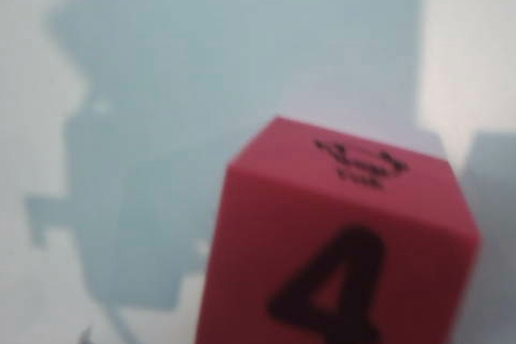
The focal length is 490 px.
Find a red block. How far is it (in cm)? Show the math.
Location: (346, 241)
Edge pixels: (213, 246), (455, 309)
Size in the image = sqrt((455 - 213)**2 + (309 - 246)**2) = 250 px
Real size ~ 5.1 cm
Depth = focal length * real size / size in the image = 490 * 5.1 / 250 = 10.0 cm
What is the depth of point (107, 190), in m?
0.159
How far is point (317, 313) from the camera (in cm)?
10.3
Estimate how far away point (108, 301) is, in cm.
17.0
